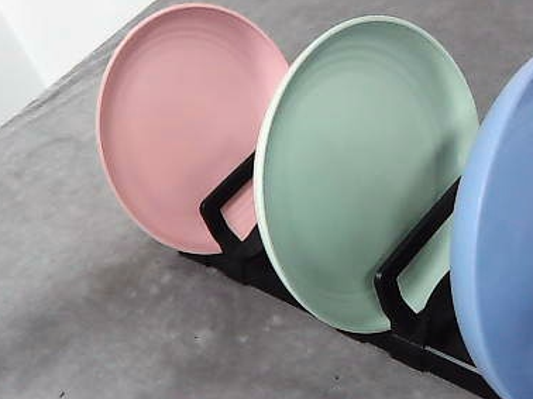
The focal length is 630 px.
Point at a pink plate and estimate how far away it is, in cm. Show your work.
Location: (191, 79)
Edge pixels: (138, 224), (219, 7)
Size in pixels = sqrt((219 - 138)**2 + (224 - 7)**2) = 232 px
Physical size ~ 18.8 cm
Distance = focal length * physical size / size in pixels = 630 * 18.8 / 232 = 51.1 cm
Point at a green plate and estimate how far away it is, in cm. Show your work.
Location: (370, 126)
Edge pixels: (293, 293), (417, 27)
Size in pixels = sqrt((417 - 293)**2 + (293 - 27)**2) = 293 px
Physical size ~ 18.9 cm
Distance = focal length * physical size / size in pixels = 630 * 18.9 / 293 = 40.6 cm
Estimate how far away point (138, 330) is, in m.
0.549
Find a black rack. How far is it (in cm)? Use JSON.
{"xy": [423, 340], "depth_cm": 41.3}
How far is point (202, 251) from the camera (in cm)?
53.0
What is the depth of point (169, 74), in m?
0.525
